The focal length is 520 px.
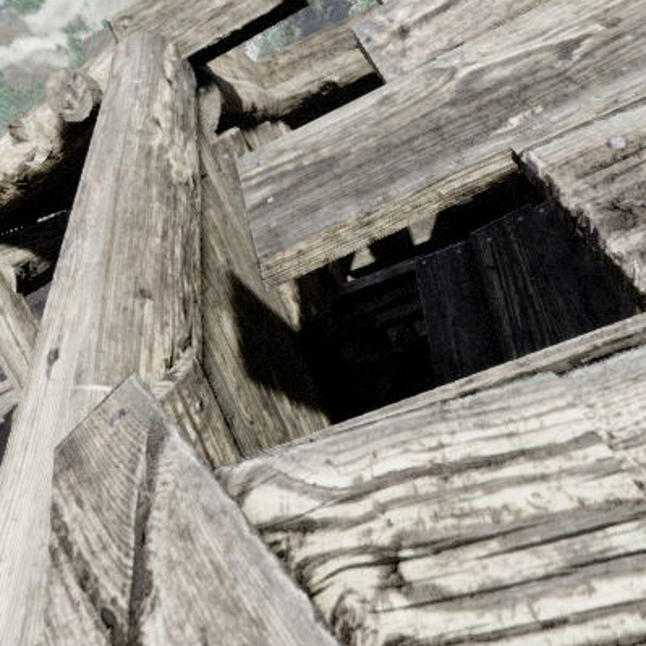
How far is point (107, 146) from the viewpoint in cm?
214

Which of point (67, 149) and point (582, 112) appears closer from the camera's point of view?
point (582, 112)

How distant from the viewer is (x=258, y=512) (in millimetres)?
984

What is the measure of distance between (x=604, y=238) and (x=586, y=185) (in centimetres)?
17

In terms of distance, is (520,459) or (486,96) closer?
(520,459)

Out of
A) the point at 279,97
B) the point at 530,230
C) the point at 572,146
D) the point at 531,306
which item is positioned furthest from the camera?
the point at 279,97

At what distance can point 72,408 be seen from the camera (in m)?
1.26

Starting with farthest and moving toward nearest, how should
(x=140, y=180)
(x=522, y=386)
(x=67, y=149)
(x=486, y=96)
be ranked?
(x=67, y=149) > (x=140, y=180) > (x=486, y=96) > (x=522, y=386)

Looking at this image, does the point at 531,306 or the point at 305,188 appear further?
the point at 531,306

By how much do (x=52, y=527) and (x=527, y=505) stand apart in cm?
77

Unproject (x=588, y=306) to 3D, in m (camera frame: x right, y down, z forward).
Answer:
(1.17, -0.08, 2.32)

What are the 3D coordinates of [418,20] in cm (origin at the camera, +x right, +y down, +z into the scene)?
(36, -115, 189)

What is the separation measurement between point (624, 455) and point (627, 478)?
35 millimetres

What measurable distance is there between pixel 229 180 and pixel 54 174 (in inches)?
56.8

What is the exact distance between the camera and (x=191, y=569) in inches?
31.1

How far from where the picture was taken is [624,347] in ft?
3.04

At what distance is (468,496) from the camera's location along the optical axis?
88 centimetres

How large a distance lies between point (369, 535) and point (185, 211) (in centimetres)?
152

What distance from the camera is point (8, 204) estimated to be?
3.77 meters

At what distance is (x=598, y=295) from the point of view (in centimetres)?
232

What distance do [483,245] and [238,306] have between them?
1.42 m

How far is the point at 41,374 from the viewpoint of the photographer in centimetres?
137

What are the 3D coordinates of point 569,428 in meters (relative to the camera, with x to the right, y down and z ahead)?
(0.41, 0.17, 0.89)
